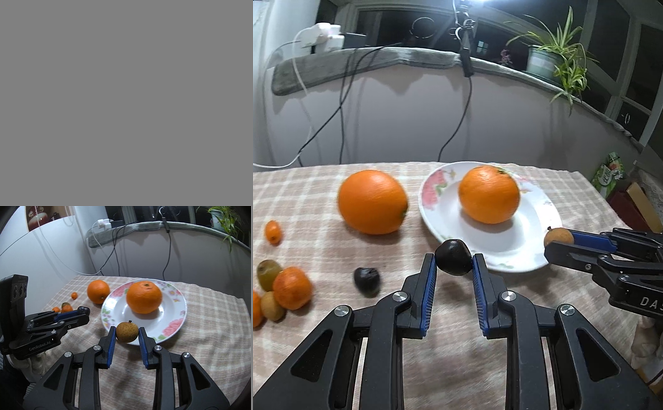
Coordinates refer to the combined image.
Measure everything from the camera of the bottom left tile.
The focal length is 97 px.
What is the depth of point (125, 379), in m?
0.122
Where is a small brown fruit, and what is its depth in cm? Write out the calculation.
Position in the image: (127, 333)
Opposite edges: (124, 321), (129, 342)
Span in the image = sqrt((129 - 124)**2 + (342 - 321)**2) = 22 px
Real span ~ 2.6 cm
Distance from the camera = focal length * real span / span in the image = 97 * 2.6 / 22 = 11.5 cm
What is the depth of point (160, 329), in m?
0.161
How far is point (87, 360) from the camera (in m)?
0.061
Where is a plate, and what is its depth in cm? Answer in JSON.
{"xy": [180, 313], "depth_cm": 16.1}
